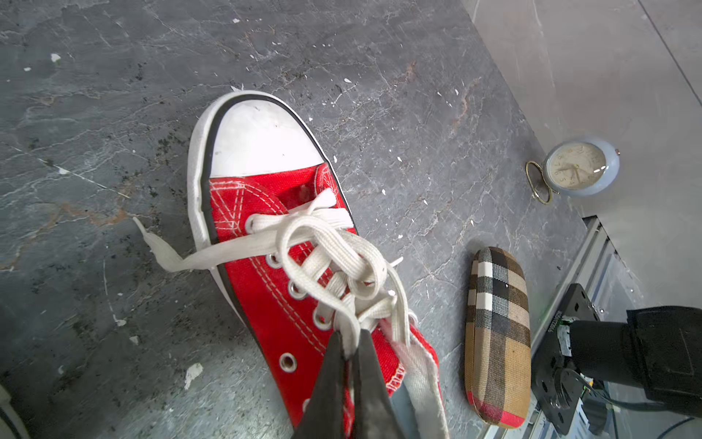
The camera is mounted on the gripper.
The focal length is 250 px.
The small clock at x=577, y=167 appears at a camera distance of 38 cm.
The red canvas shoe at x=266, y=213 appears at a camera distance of 12 cm.
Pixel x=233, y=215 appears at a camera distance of 12 cm.
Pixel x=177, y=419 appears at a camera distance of 14 cm.
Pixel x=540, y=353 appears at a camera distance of 29 cm.
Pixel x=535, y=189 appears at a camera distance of 42 cm.
